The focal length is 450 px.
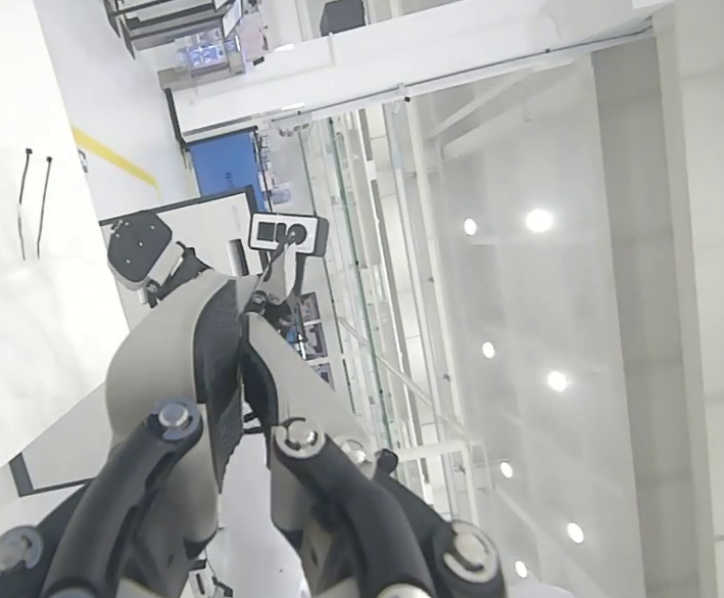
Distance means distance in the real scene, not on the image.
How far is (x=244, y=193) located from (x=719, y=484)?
3.616m

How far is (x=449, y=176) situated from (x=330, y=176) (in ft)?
3.452

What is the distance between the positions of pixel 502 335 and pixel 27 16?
4.294 metres

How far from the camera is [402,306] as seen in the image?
472.5 cm

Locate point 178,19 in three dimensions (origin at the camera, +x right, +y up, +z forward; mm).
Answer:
(-1086, 1666, 2465)

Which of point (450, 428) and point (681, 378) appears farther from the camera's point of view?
point (450, 428)

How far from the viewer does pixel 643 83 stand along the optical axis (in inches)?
129.76

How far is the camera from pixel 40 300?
0.359 m

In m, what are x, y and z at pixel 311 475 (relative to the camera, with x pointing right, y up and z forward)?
(-0.010, -0.031, 0.081)

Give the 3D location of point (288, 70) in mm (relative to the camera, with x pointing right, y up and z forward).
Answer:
(-520, 1561, 3035)

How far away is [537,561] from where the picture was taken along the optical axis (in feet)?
15.139

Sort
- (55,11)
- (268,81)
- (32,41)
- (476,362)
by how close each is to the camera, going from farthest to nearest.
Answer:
(476,362)
(268,81)
(55,11)
(32,41)

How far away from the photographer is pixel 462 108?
4.052 metres

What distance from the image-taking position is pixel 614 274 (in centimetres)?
356.0

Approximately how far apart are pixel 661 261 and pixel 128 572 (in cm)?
387.9

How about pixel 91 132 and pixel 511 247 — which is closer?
pixel 91 132

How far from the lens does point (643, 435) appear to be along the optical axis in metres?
3.715

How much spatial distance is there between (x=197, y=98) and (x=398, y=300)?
8.691ft

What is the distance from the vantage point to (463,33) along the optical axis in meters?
3.134

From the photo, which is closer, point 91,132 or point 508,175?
point 91,132

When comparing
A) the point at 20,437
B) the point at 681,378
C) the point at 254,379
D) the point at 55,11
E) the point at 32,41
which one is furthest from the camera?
the point at 681,378

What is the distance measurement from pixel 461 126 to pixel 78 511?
4523 millimetres

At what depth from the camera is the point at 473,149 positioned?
4.201 metres
